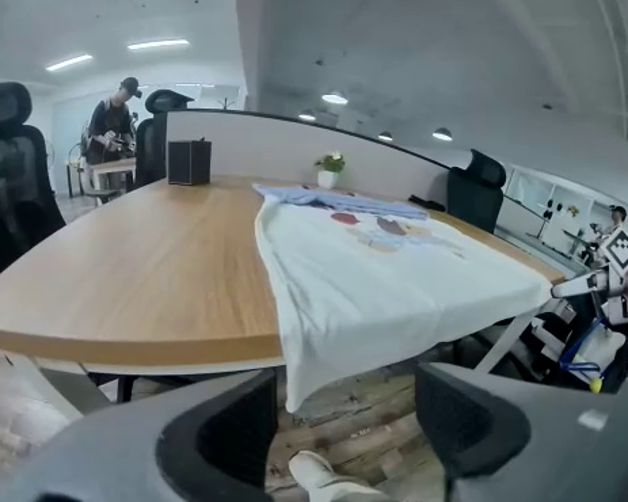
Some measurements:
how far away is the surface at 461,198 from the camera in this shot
It's roughly 96.4 centimeters from the lens.
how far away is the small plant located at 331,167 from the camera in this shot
It's roughly 76.6 centimeters from the lens.
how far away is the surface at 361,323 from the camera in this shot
It's roughly 14.1 centimeters from the lens.
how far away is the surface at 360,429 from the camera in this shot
It's roughly 61.7 centimeters from the lens.
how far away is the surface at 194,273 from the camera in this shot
It's roughly 17.1 centimeters from the lens.
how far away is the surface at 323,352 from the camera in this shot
It's roughly 13.4 centimeters from the lens.
